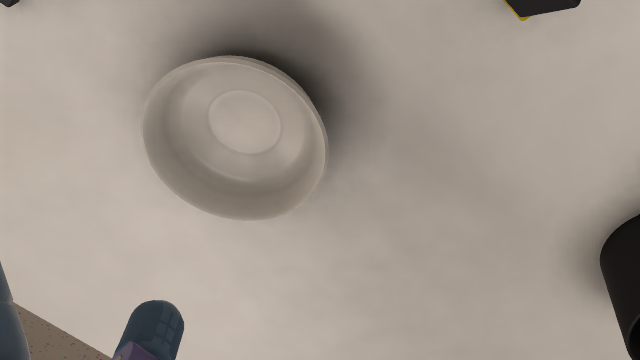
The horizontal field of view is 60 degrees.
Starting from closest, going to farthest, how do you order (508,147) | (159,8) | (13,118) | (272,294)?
(159,8) < (508,147) < (13,118) < (272,294)

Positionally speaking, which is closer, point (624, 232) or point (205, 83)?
point (205, 83)

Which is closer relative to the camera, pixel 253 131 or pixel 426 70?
pixel 426 70

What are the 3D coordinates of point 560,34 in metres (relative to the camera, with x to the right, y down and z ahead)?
(0.130, -0.078, 0.297)

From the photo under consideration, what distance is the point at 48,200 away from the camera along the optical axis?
40.5cm

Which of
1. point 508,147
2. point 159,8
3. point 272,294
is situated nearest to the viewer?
point 159,8

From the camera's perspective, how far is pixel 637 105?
1.037 ft

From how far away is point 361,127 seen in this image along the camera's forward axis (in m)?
0.343

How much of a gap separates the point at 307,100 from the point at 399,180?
0.099 meters

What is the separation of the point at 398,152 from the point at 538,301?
0.558ft

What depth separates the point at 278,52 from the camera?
320 mm

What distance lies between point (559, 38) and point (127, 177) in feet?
0.943

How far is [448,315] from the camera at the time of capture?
0.433m

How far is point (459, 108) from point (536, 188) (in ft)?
0.260

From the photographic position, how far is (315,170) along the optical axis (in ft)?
1.077

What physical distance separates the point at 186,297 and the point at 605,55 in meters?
0.346

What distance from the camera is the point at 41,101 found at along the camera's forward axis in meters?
0.356

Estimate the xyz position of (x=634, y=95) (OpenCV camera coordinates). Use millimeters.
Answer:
(178, -48, 313)

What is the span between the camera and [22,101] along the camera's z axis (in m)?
0.357

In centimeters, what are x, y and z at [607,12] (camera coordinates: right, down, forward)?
(15.0, -8.7, 28.8)

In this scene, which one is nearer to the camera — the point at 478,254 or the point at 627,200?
the point at 627,200

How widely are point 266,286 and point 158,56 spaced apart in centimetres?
19.7

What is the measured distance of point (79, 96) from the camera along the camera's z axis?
35.0 centimetres
